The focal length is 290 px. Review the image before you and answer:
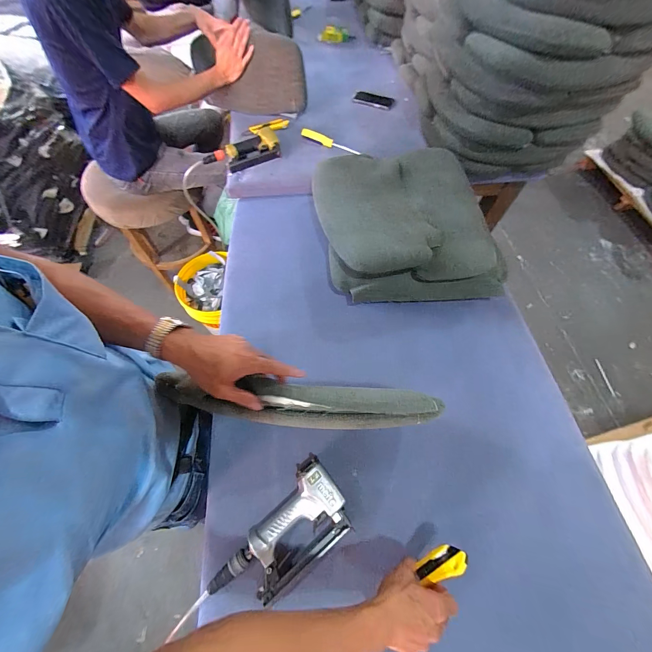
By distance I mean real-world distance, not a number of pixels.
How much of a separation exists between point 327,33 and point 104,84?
1199 millimetres

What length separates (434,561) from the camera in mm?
435

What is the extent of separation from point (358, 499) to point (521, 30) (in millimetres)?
1039

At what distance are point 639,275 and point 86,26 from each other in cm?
285.6

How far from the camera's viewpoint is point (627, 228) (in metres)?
1.923

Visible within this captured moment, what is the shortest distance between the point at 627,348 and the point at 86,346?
7.411 feet

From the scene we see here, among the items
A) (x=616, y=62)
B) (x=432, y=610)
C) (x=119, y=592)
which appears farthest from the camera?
(x=119, y=592)

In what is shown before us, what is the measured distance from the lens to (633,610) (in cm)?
51.7

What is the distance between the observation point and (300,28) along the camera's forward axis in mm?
1558

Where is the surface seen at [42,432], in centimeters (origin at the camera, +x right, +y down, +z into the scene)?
(-21.4, 8.0, 21.6)

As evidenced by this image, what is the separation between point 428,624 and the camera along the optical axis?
1.203 feet

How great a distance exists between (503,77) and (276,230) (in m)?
0.677

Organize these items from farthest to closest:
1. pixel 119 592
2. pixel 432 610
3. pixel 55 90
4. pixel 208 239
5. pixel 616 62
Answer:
pixel 55 90 → pixel 208 239 → pixel 119 592 → pixel 616 62 → pixel 432 610

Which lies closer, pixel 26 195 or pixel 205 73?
pixel 205 73

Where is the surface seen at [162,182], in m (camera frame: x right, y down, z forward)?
(-0.655, -0.573, 1.145)

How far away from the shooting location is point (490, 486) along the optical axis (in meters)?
0.560

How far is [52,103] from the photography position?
1.649m

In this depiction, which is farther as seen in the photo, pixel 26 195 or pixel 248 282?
pixel 26 195

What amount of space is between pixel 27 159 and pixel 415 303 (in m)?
2.122

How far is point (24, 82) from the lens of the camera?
150.2 centimetres

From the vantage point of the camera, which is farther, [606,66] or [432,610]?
[606,66]

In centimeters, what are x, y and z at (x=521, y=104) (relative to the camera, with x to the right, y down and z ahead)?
(49.6, -56.2, 72.7)

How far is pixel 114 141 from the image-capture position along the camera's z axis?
3.369 feet
